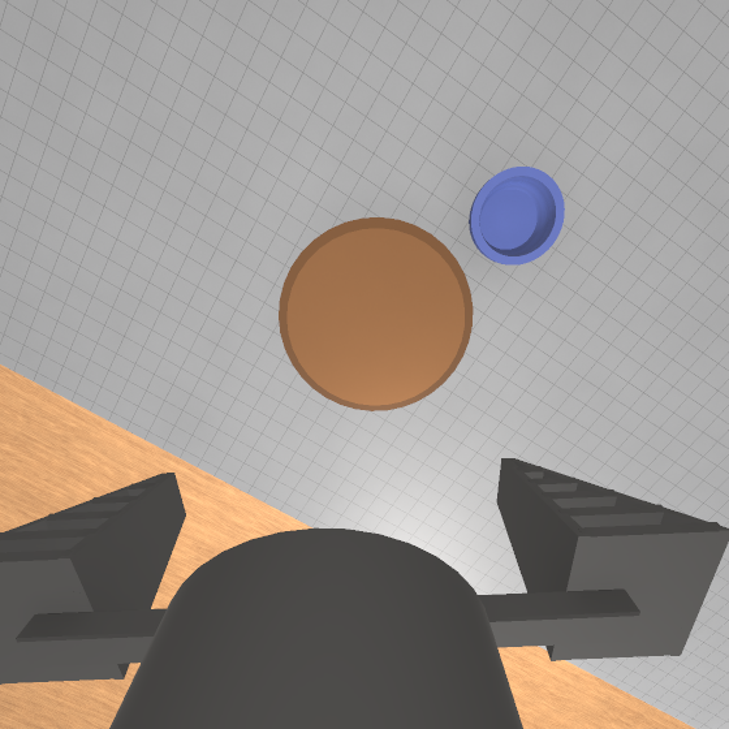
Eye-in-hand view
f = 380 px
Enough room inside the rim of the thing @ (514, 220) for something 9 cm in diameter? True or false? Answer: false
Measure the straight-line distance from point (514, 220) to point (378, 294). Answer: 14 cm
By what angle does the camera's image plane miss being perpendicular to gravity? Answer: 15 degrees
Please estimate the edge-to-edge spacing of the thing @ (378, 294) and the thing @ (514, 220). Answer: 3 cm
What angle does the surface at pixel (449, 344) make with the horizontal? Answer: 0 degrees
